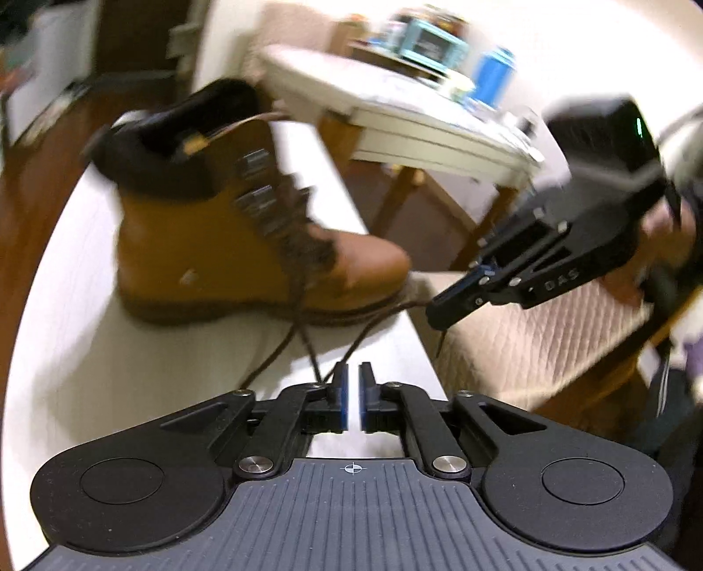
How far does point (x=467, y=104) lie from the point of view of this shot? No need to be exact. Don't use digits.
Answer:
One hundred ten centimetres.
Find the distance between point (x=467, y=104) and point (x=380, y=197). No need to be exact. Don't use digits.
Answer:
Eighty-two centimetres.
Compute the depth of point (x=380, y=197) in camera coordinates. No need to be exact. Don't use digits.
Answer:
One hundred eighty-three centimetres.
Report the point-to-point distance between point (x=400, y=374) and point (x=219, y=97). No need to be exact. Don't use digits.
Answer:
Twenty-five centimetres.
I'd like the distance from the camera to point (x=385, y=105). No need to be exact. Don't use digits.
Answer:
Sixty-two centimetres.
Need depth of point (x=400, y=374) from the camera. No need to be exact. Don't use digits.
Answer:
Twenty-seven centimetres.
